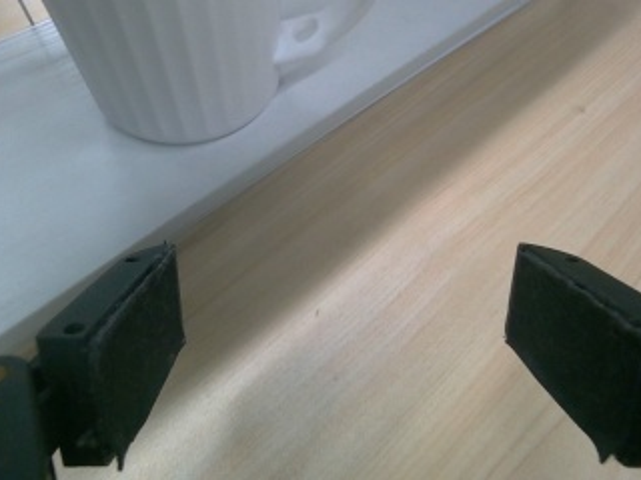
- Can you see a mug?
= Yes.
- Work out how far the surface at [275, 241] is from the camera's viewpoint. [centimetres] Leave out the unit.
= 18
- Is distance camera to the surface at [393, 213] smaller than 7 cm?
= No.
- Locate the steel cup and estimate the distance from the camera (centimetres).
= Steel cup not found.
